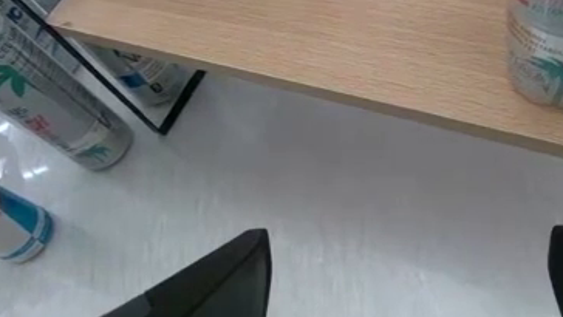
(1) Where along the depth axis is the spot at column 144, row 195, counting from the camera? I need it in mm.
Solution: Approx. 471 millimetres.
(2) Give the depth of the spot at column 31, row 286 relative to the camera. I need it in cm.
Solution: Approx. 46.5 centimetres.
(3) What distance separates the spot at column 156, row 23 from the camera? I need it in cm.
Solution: Approx. 33.9 centimetres.
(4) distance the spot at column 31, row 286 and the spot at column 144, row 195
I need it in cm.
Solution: Approx. 12.0 centimetres.
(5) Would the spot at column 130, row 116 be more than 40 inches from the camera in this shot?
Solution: No.
